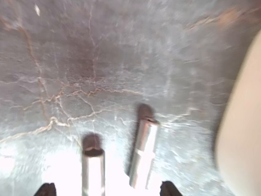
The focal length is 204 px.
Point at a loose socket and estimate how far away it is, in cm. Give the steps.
Location: (93, 180)
Endpoints: (82, 187), (104, 187)
Apparent span = 104 - 82 = 22 px
Real span: about 1.6 cm
Distance = focal length * real span / apparent span = 204 * 1.6 / 22 = 14.8 cm
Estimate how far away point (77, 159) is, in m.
0.152
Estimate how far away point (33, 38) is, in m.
0.140
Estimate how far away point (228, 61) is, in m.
0.164
